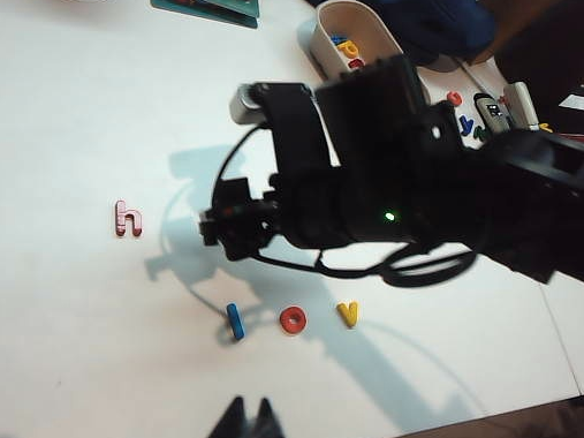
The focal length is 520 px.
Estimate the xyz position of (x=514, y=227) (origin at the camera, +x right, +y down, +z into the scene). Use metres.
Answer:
(0.109, 0.004, 0.255)

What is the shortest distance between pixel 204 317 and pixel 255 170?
16.8 centimetres

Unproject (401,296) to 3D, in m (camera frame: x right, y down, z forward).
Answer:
(0.117, 0.083, 0.560)

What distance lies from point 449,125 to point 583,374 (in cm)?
49.1

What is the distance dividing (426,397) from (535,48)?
60.7 cm

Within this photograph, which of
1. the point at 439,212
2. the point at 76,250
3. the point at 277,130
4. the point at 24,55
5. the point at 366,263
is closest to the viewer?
the point at 439,212

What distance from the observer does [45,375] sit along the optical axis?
0.383m

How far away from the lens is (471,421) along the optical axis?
53.3cm

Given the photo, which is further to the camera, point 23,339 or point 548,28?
point 548,28

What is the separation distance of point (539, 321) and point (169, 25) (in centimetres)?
55.8

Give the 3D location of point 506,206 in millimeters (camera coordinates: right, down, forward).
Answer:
(105, -6, 255)

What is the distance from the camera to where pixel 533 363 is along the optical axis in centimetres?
60.6

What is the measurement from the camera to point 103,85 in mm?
507

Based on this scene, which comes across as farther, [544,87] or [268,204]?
[544,87]

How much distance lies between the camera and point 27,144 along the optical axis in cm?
44.9

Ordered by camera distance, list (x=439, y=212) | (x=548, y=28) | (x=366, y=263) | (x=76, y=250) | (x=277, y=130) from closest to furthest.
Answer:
(x=439, y=212) < (x=277, y=130) < (x=76, y=250) < (x=366, y=263) < (x=548, y=28)

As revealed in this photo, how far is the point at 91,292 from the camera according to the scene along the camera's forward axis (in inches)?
16.58

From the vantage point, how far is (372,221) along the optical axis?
1.044 ft

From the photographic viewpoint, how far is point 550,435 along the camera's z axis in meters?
1.540

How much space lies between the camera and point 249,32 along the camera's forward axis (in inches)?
24.83

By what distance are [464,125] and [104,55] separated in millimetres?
490

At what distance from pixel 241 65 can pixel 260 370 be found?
0.343m

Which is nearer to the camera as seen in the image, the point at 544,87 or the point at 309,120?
the point at 309,120
